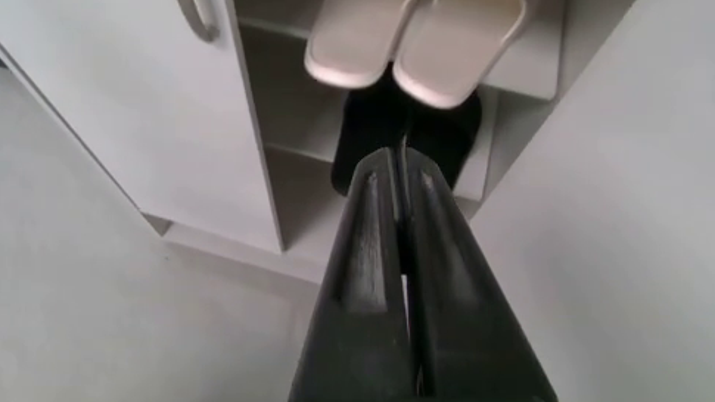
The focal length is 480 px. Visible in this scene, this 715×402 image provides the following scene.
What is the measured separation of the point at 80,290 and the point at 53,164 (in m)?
0.294

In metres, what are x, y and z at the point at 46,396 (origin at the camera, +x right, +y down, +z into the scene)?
(-0.506, 0.319, 0.788)

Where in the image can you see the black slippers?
[407, 125]

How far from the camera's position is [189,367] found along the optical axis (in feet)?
2.667

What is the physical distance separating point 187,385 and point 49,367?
23.6 cm

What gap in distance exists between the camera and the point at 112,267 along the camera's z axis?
88.7cm

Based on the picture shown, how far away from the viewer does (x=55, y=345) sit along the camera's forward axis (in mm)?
823

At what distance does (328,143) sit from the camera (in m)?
0.649

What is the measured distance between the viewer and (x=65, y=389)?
2.602 feet

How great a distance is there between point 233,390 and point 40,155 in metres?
0.638

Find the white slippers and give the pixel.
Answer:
(429,16)

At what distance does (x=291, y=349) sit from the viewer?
82.2 cm

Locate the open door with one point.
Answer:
[690,192]

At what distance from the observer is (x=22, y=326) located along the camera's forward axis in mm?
838

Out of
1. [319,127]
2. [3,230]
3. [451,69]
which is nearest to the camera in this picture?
[451,69]

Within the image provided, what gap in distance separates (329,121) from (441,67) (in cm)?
26.9

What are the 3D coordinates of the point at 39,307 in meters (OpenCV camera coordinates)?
(-0.562, 0.187, 0.853)

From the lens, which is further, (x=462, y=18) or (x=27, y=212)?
(x=27, y=212)

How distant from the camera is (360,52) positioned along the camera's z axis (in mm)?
421
